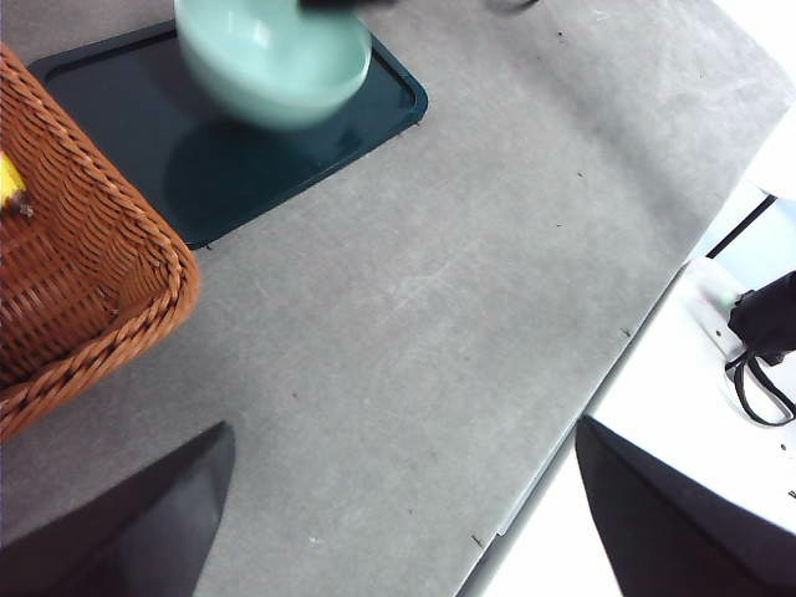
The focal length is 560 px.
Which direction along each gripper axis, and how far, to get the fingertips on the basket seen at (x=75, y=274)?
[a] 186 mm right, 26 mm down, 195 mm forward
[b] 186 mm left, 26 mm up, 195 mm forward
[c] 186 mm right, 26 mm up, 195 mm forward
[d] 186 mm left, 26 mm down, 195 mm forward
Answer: d
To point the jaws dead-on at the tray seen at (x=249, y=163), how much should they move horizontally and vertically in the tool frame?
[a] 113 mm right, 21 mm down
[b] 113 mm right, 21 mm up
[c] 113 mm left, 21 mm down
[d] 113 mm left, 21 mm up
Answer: d
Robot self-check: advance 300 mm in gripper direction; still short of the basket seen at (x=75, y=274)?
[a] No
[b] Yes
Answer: a
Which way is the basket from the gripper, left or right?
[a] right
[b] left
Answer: b
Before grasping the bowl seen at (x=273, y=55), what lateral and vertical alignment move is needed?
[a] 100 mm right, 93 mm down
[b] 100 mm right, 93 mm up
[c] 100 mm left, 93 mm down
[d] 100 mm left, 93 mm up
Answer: d
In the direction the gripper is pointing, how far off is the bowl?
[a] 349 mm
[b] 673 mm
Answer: a
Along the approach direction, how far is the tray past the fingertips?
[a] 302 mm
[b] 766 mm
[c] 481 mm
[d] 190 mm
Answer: a
